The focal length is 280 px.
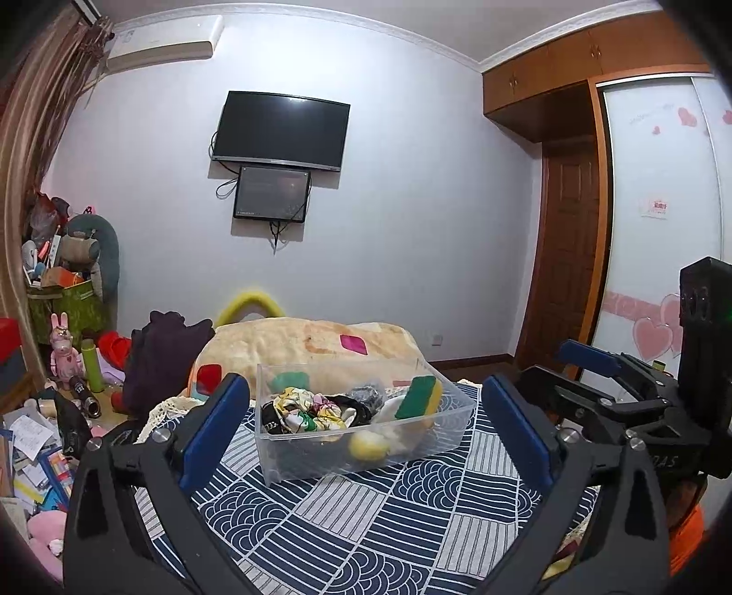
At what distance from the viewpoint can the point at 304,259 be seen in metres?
1.58

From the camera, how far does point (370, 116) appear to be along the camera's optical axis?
149.9 cm

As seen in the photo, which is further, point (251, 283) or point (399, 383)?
point (251, 283)

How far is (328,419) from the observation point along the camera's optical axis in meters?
0.28

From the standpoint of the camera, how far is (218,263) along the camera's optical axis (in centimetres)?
142.0

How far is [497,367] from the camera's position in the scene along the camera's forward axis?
221.3 centimetres

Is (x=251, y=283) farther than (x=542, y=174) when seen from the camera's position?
No

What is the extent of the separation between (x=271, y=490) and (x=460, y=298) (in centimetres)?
197.5

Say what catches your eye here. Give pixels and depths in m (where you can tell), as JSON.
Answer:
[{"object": "beige blanket", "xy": [298, 339], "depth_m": 0.813}, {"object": "clear plastic bin", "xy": [366, 458]}, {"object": "green-and-yellow sponge", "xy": [419, 396], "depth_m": 0.312}, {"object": "dark purple garment", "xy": [160, 357], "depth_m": 0.595}, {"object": "blue-and-white patterned tablecloth", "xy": [366, 527], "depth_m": 0.202}]

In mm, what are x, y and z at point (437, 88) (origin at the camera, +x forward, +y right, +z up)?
(1584, 515, 1507)

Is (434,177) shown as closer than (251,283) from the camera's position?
No

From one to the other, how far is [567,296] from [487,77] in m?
1.89

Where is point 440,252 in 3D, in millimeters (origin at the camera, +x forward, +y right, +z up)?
(1874, 510, 297)

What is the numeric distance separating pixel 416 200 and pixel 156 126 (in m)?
1.73

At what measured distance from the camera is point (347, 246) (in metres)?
1.66

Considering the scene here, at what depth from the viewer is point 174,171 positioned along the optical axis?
3.935 ft

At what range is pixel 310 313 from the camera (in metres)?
1.67

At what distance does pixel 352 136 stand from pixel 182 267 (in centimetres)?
126.4
